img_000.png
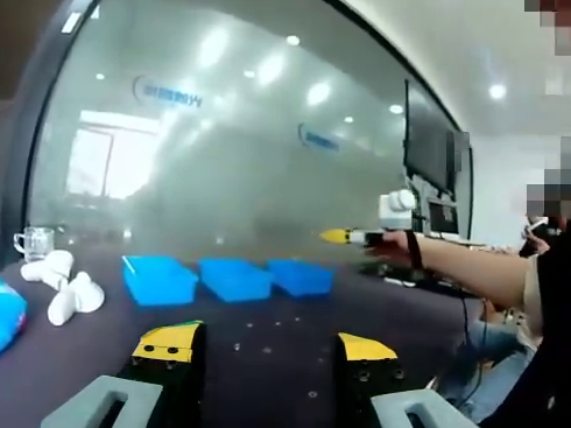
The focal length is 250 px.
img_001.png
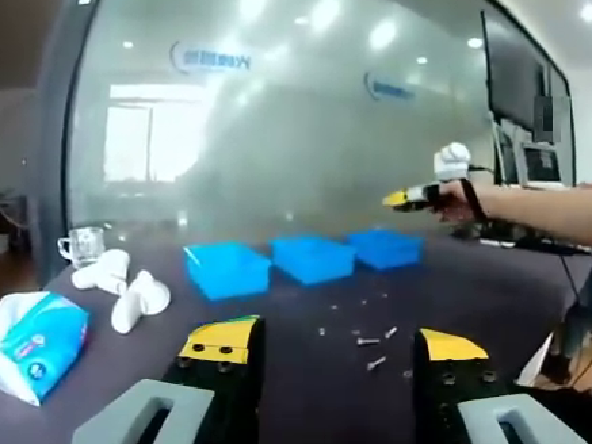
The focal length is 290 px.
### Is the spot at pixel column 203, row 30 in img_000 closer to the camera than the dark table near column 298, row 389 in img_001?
Nope

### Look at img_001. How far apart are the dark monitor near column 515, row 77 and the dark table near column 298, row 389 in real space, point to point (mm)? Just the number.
1147

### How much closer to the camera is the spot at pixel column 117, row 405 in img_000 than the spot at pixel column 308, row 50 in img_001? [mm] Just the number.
758

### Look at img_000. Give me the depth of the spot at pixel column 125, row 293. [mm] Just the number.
382

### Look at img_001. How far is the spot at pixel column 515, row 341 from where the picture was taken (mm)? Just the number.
247

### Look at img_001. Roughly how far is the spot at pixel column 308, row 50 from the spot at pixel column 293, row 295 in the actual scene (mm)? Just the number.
746

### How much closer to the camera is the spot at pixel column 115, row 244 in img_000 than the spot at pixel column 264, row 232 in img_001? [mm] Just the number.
227

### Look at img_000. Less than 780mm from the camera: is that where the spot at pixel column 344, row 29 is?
Nope

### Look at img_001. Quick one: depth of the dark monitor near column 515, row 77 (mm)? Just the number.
720

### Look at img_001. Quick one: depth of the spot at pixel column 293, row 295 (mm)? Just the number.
465

